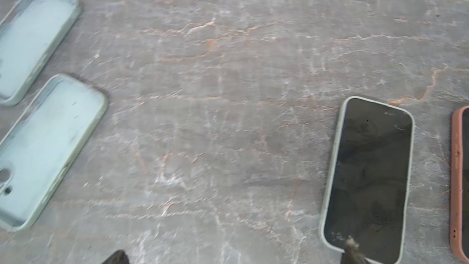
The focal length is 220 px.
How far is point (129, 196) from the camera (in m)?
0.228
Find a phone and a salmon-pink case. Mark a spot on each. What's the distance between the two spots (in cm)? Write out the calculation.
Phone: at (364, 207), depth ≈ 21.5 cm
Salmon-pink case: at (456, 135), depth ≈ 23.6 cm
Offset across the image ≈ 12.7 cm
Depth offset = 23.6 − 21.5 = 2.1 cm
Straight-line distance = √(offset across the image² + depth offset²) = √(12.7² + 2.1²) = 12.9 cm
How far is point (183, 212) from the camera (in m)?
0.223
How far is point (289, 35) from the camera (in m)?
0.280
